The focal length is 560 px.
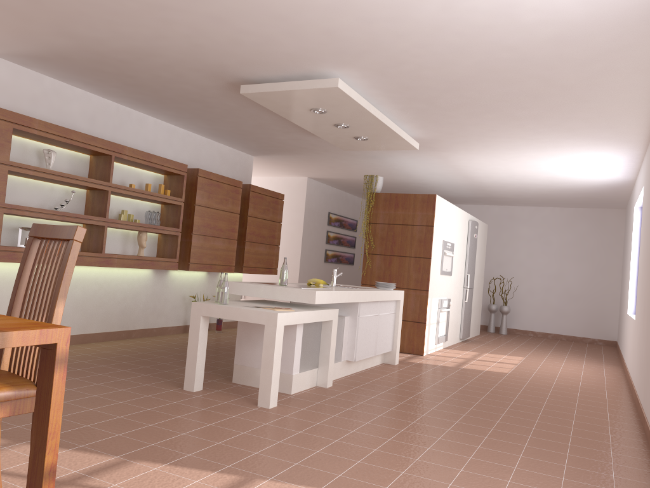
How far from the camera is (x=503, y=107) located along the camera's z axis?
16.0 ft

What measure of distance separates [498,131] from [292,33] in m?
2.81

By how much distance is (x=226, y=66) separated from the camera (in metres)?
4.46

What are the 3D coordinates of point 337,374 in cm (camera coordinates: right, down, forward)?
(11, 116, 502)

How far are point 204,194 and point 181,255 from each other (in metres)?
0.77

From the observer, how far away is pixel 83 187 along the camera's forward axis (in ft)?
17.5

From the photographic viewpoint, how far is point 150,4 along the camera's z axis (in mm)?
3455

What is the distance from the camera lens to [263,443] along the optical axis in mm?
3073

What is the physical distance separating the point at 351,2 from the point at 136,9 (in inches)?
54.5

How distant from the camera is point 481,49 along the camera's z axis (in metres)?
3.70

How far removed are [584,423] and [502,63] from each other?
2682 mm

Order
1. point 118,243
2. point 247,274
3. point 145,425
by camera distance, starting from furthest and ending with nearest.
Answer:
1. point 247,274
2. point 118,243
3. point 145,425

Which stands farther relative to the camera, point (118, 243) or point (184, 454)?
point (118, 243)

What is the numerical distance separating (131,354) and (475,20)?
4.14 m

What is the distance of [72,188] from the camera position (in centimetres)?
538

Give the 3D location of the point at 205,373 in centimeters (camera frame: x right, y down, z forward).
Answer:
(-101, 110, 477)

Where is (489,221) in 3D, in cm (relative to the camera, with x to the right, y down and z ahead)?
(331, -45, 1130)

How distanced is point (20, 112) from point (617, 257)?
31.9 ft

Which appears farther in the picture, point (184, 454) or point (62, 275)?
point (184, 454)

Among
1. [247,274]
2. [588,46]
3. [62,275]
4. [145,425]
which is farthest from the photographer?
[247,274]

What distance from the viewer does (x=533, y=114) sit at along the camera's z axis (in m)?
5.01

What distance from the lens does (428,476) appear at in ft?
9.15
